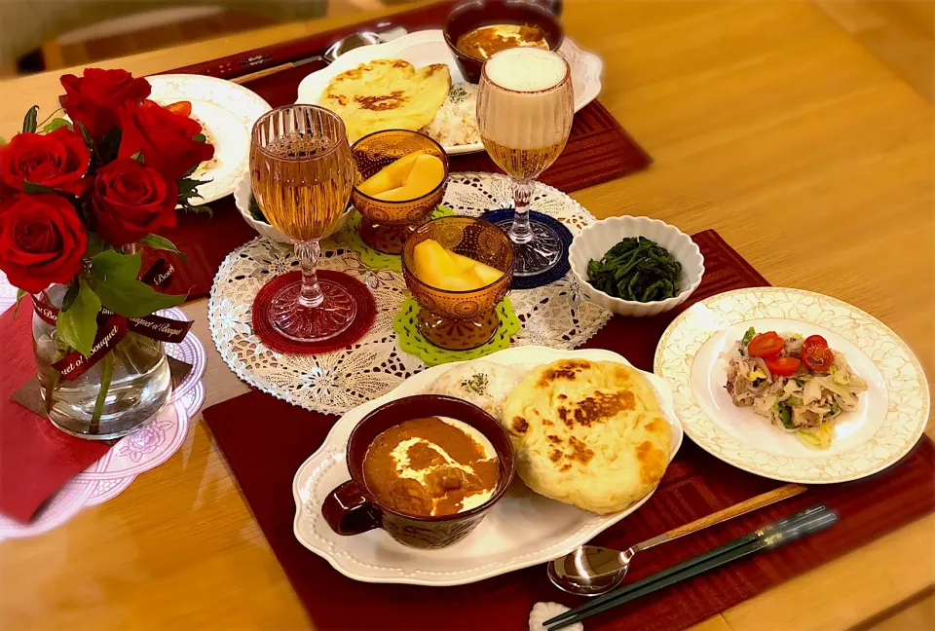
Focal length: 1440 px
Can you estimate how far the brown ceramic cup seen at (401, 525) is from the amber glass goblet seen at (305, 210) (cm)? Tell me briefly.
Around 28.6 cm, point to point.

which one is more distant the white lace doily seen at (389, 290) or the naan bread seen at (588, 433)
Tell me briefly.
The white lace doily is farther.

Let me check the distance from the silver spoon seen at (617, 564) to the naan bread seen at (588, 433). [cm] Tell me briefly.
Approximately 9.5 cm.

